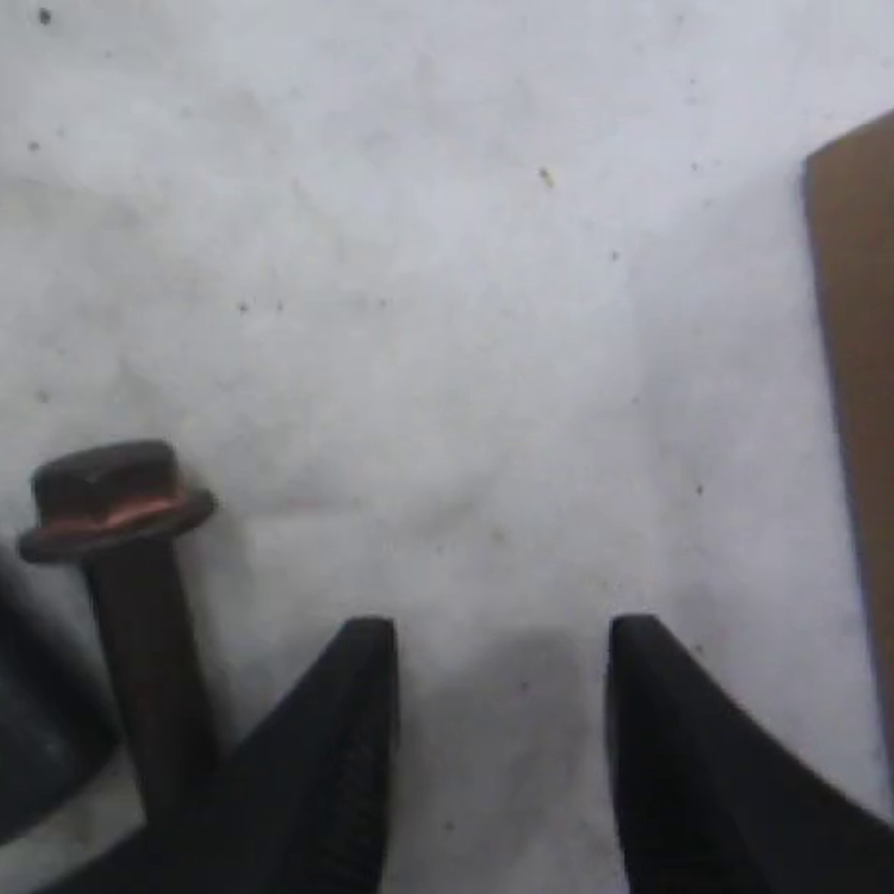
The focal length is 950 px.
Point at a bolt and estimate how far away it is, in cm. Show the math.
Location: (113, 503)
Edge pixels: (80, 452), (211, 721)
Apparent size = √((211 - 80)² + (721 - 452)²) = 299 px
Real size ≈ 3.5 cm
Distance from the camera = focal length · real size / apparent size = 950 · 3.5 / 299 = 11.1 cm
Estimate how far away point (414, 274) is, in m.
0.123
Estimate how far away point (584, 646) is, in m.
0.133
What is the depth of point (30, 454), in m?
0.113
